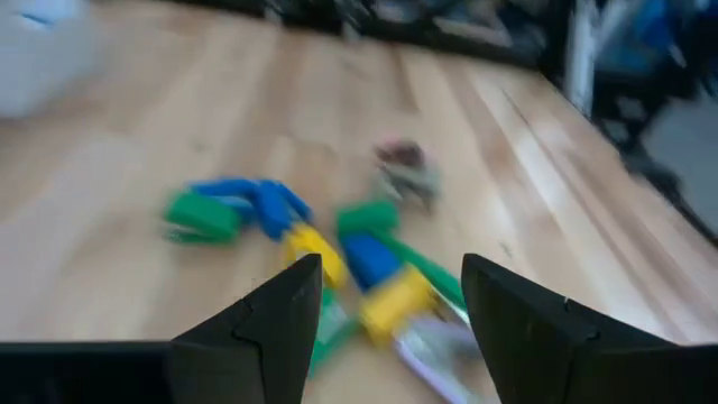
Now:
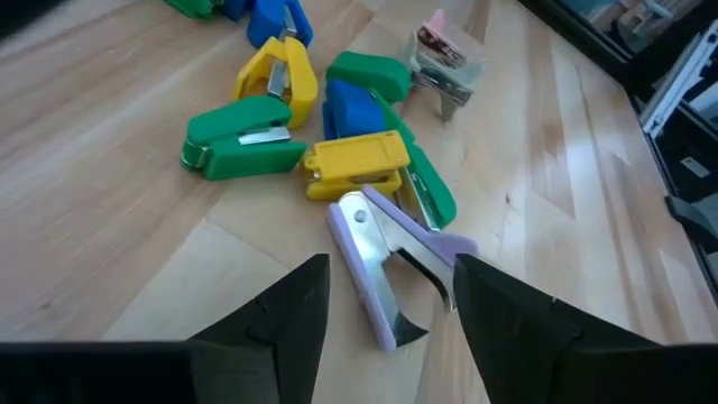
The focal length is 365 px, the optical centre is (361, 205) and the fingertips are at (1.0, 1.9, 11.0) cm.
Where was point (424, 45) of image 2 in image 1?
[386, 161]
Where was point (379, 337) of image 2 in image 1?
out of view
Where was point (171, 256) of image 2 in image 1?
out of view
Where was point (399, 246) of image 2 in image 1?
[456, 351]
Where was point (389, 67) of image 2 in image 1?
[378, 208]
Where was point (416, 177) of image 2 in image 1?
[439, 286]
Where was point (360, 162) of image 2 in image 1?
[400, 304]
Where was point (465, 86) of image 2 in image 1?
[434, 185]
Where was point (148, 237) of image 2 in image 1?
out of view
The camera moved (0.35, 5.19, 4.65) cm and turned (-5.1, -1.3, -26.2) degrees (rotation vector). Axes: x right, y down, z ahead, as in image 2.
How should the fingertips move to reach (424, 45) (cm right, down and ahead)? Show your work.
In image 1: (386, 161)
Lens distortion: small
Corrected for the turn = (386, 161) rotated by (5.1, 1.3, 26.2) degrees = (419, 146)
Shift in y = 146 - 45 = 101 px
Pixels from centre = 146 - 205 = -59 px
Depth = (focal length * move down - pixels from centre * move ahead) / shift = (365 * 5.19 - (-59) * 4.65) / 101 = (1894.35 - (-274.35)) / 101 = 2168.7 / 101 = 21.5 cm
Right of the camera = (x - centre x) * depth / focal length = (424 - 361) * 21.5 / 365 = 3.7 cm
Down from the camera = (y - centre y) * depth / focal length = (45 - 205) * 21.5 / 365 = -9.4 cm
From the fingertips = (right, down, depth) - fingertips = (3.7, -9.4, 21.5) - (1.0, 1.9, 11.0) = (2.7, -11.3, 10.5) cm
Would the fingertips close on that exact spot? no
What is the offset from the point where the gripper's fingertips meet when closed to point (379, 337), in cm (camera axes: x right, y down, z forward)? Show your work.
In image 1: out of view, so can't triangulate
Depth ≈ 11.4 cm
Right of the camera = (x - centre x) * depth / focal length = (379 - 361) * 11.4 / 365 = 0.6 cm
Down from the camera = (y - centre y) * depth / focal length = (337 - 205) * 11.4 / 365 = 4.1 cm
From the fingertips = (right, down, depth) - fingertips = (0.6, 4.1, 11.4) - (1.0, 1.9, 11.0) = (-0.4, 2.2, 0.4) cm
Would the fingertips close on that exact spot? no
